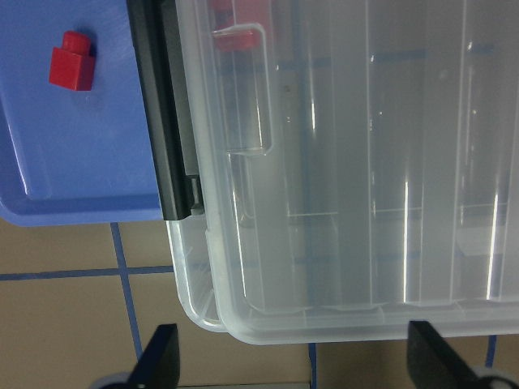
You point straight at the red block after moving 0.21 meters to the left and 0.16 meters up.
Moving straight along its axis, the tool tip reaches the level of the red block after 0.24 meters.
